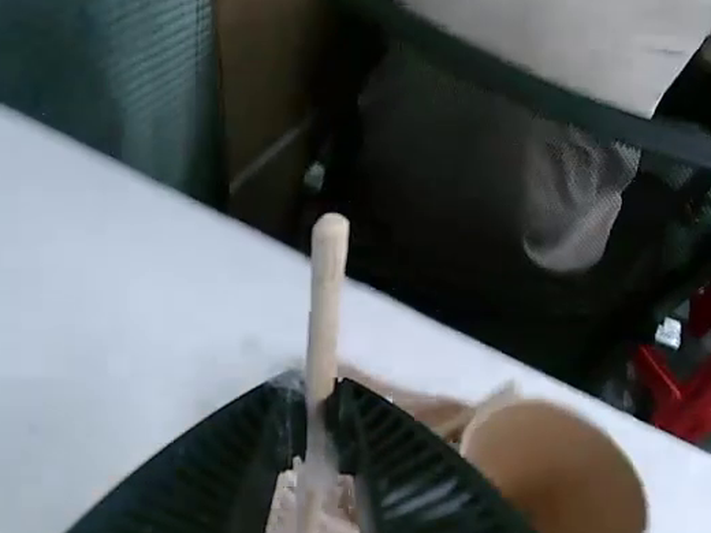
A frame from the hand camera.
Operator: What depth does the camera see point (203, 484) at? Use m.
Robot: 0.096 metres
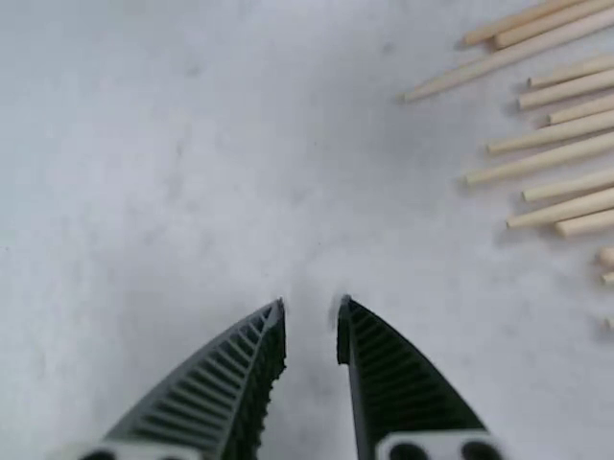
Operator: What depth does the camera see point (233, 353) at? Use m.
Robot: 0.115 metres
